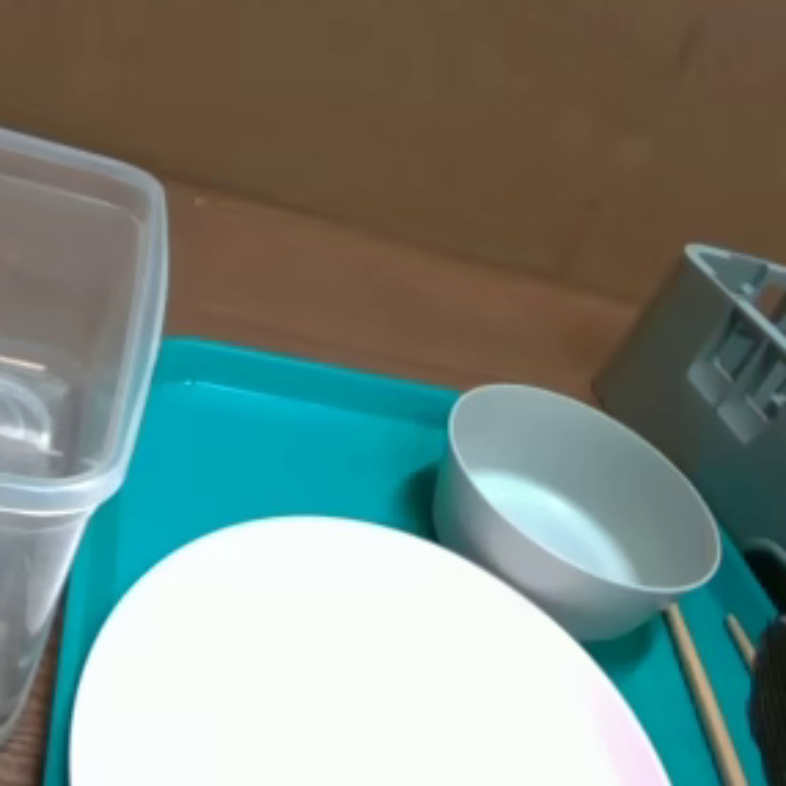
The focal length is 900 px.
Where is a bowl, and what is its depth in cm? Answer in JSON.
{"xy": [567, 507], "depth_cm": 41.2}
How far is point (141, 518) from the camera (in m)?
0.330
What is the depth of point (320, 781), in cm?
26.0
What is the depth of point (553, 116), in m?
0.606
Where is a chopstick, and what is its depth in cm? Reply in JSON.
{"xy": [732, 779], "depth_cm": 31.4}
